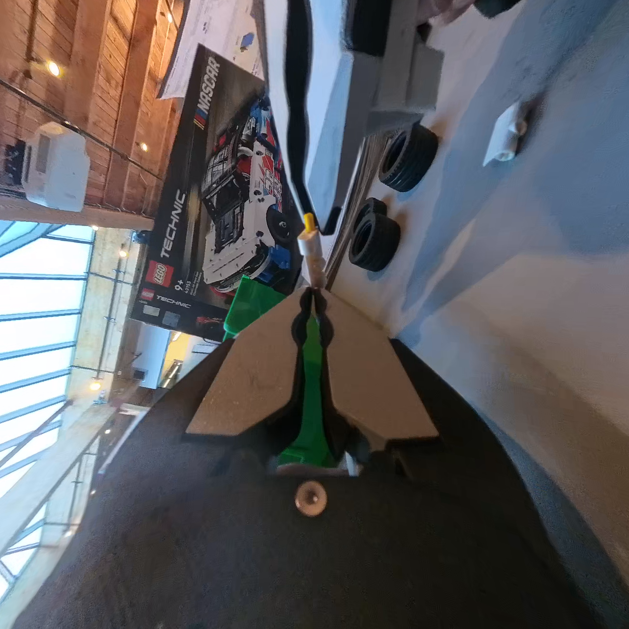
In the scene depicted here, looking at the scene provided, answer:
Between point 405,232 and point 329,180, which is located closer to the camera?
point 329,180

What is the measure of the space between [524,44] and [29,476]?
7.031 metres

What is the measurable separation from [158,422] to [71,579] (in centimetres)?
2.9

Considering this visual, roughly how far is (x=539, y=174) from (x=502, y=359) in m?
0.079

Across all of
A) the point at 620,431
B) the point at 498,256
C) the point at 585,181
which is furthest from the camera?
the point at 498,256

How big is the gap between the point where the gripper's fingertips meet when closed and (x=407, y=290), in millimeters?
65

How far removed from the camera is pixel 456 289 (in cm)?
13.4

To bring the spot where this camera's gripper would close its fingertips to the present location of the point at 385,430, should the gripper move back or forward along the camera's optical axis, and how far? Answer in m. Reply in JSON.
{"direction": "back", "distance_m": 0.087}

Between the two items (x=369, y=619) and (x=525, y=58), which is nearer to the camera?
(x=369, y=619)

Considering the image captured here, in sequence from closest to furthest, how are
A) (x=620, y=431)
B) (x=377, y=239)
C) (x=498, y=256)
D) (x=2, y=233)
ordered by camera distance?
1. (x=620, y=431)
2. (x=498, y=256)
3. (x=377, y=239)
4. (x=2, y=233)

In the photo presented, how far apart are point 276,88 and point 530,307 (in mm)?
143

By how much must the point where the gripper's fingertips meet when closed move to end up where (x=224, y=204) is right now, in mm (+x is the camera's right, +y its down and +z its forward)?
(-158, -178, 313)

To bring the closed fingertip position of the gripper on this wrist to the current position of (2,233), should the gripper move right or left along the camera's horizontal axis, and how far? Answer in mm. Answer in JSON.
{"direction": "left", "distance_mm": 5100}

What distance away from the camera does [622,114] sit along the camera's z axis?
0.088 meters

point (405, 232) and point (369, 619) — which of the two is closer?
point (369, 619)

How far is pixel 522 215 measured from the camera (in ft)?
0.365

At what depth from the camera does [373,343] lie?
0.308 feet

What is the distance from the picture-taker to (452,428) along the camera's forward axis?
66 mm

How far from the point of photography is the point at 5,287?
465.8 cm

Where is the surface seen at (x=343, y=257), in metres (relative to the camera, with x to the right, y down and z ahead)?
(0.034, -0.067, 0.308)

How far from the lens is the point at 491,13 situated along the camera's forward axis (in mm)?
129

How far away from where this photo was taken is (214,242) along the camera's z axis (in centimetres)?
48.0

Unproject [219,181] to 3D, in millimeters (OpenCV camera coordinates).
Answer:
(-163, -229, 453)

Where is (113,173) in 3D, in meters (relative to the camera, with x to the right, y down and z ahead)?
(-3.544, -2.485, 4.661)

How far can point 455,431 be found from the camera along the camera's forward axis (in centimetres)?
6.5

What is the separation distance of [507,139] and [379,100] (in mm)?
67
